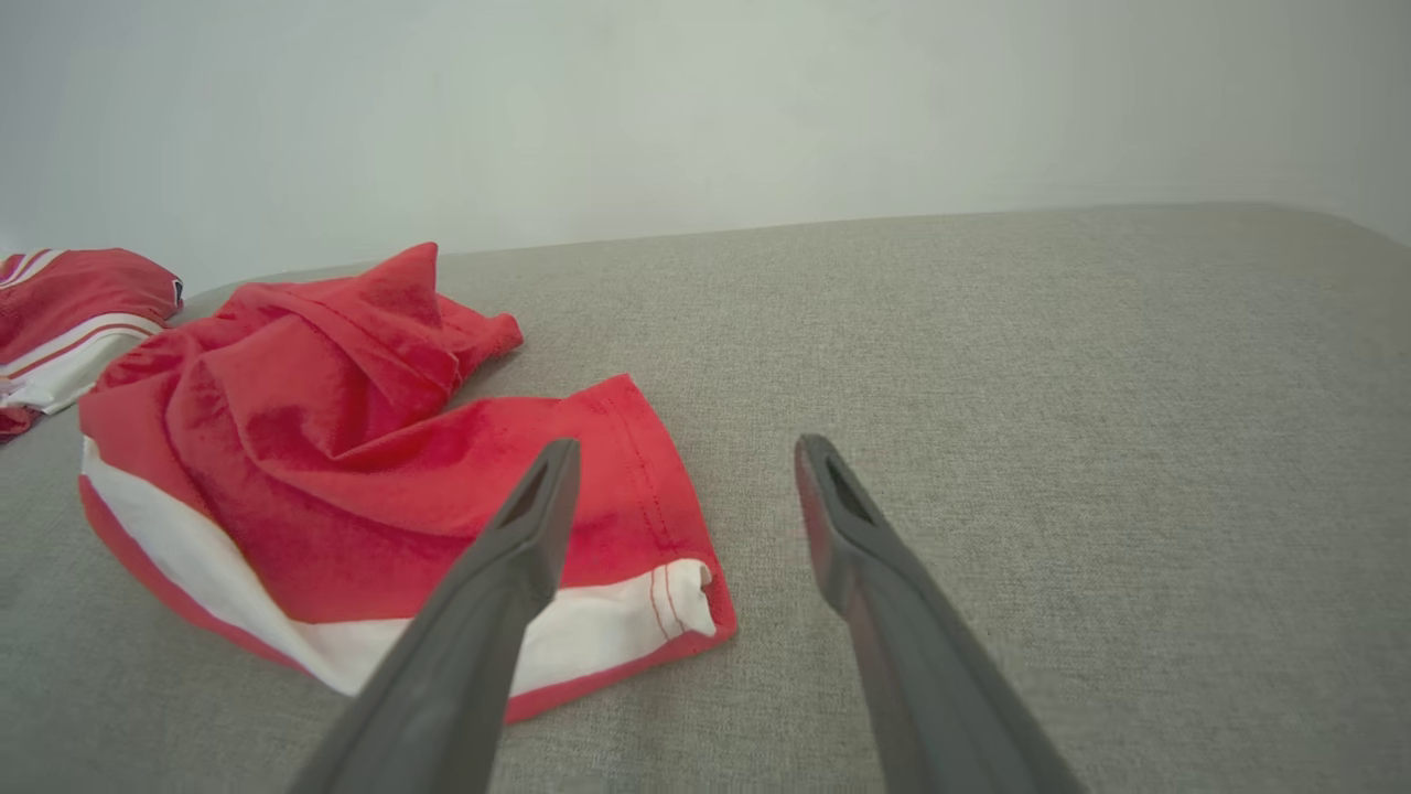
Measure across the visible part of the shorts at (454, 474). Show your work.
Physical size ≈ 18.5 cm
Edges: (152, 592), (646, 401)
Apparent size = √((646 - 152)² + (592 - 401)²) = 530 px
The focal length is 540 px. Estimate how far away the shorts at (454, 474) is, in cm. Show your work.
Depth = focal length · physical size / apparent size = 540 · 18.5 / 530 = 18.8 cm
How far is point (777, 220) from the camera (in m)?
0.592
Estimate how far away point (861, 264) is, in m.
0.337
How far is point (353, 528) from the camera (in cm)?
18.5
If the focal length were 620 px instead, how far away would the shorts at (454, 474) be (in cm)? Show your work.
Depth = focal length · physical size / apparent size = 620 · 18.5 / 530 = 21.6 cm
